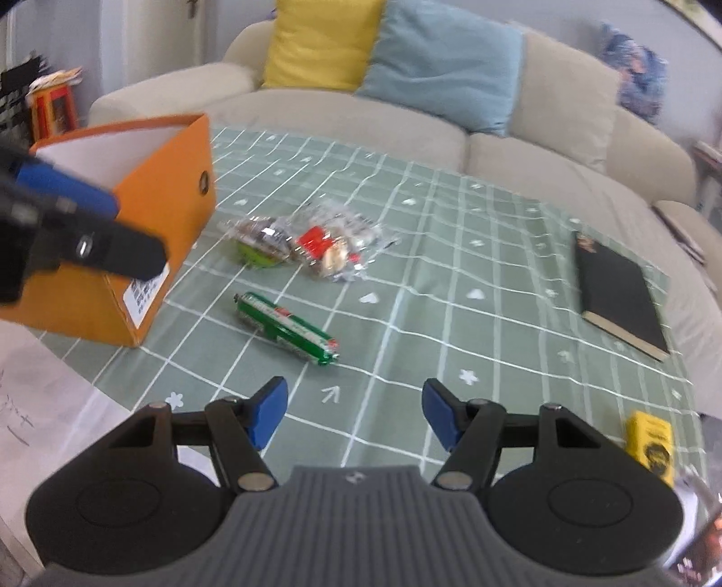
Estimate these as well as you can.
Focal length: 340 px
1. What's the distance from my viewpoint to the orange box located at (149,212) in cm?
21.5 centimeters
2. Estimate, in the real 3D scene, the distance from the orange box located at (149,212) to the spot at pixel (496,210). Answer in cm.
44.5 centimeters
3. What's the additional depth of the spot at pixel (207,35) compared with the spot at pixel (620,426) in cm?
173.1 centimeters
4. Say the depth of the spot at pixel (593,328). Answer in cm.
30.0 centimeters
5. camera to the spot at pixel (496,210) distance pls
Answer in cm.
45.9 centimeters
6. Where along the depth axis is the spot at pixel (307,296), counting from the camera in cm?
28.4 centimeters
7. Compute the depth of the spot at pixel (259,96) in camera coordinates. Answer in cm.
77.3 centimeters
